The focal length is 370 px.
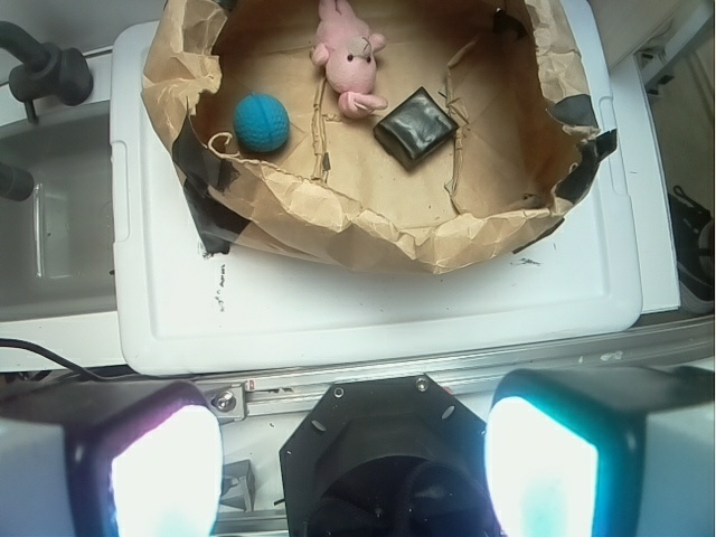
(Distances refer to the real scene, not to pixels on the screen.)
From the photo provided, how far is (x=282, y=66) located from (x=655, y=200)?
33.1 cm

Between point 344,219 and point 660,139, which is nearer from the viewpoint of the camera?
point 344,219

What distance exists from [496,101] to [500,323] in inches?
7.06

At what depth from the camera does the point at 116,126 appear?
292mm

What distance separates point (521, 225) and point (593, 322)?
0.534ft

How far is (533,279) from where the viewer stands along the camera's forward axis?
285mm

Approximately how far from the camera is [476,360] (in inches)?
11.12

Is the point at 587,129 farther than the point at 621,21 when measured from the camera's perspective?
No

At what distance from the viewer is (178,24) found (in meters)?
0.19

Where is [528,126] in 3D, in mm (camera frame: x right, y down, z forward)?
(151, -117, 287)

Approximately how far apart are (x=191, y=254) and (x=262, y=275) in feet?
0.19

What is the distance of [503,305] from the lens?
284mm

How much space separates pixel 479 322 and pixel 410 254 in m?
0.13

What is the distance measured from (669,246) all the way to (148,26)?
48.1 cm

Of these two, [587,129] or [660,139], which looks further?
[660,139]

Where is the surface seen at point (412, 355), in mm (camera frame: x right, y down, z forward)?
(55, 62, 283)

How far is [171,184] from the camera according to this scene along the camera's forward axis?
290mm

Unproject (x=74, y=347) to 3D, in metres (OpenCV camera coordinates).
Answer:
(-0.216, 0.060, 0.287)

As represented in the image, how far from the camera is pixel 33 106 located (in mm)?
292

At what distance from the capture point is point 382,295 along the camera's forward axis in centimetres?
28.5

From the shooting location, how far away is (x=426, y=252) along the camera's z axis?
188mm
